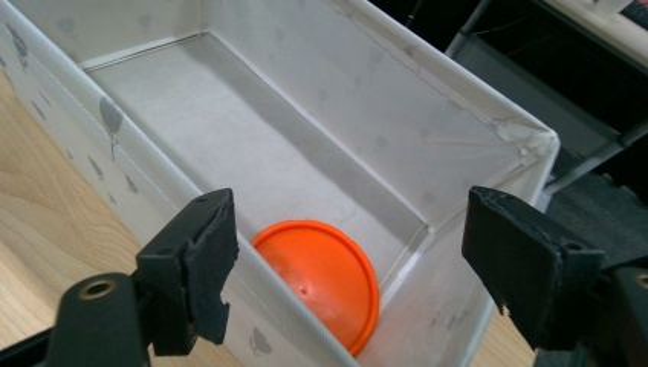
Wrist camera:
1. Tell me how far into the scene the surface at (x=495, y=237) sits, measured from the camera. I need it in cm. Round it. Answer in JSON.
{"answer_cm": 8}
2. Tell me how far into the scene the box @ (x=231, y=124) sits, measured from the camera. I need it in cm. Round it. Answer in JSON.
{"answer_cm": 43}
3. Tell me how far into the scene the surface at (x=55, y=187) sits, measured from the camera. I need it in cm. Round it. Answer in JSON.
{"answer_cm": 33}
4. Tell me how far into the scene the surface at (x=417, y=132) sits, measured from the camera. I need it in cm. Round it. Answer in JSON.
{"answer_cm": 38}
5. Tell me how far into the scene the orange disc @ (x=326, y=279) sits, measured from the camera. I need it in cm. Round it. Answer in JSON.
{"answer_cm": 32}
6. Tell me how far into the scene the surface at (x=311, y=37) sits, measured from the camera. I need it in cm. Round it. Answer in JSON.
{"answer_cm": 41}
